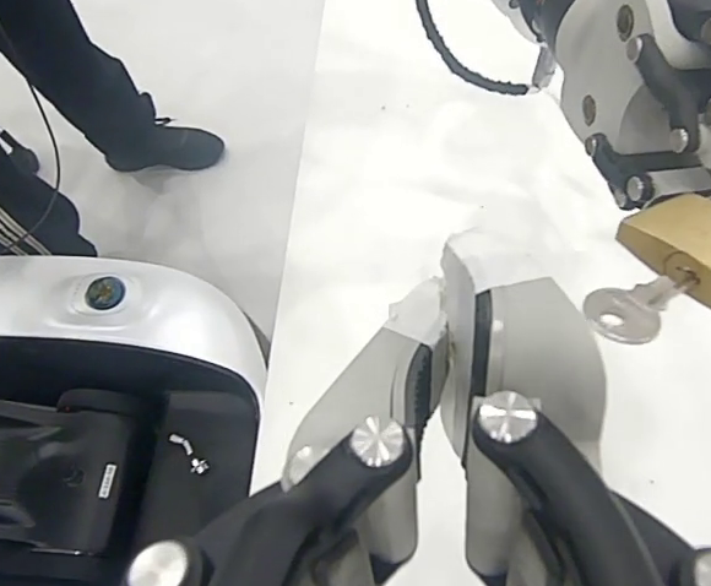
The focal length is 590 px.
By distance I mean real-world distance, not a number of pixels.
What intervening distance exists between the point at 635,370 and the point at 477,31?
0.334 m

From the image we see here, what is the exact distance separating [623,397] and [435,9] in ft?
1.273

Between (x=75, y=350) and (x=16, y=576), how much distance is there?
26.9 centimetres

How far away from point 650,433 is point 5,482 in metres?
0.740

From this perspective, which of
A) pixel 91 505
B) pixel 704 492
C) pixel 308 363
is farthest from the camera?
pixel 91 505

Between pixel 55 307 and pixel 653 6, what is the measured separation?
32.51 inches

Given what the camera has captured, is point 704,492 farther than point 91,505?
No

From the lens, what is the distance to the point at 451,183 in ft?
1.450

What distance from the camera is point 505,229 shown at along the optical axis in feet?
1.359

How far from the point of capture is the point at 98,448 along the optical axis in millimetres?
770

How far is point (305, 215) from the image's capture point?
0.455m

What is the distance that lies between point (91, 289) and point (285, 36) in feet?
3.630

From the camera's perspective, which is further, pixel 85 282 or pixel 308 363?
pixel 85 282

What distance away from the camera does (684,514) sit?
0.306m

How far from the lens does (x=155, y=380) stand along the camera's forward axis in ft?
2.608

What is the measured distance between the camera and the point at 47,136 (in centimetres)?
156.7

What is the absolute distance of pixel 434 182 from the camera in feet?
1.460

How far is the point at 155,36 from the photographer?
173.1 cm

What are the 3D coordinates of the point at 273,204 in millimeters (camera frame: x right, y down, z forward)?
(-181, -210, 1389)

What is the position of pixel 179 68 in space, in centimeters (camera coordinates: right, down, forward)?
(-48.4, -63.2, 165.7)

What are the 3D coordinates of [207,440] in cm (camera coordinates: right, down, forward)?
(-19.0, 19.4, 79.3)

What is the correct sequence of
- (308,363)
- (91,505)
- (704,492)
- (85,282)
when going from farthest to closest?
(85,282) > (91,505) > (308,363) > (704,492)
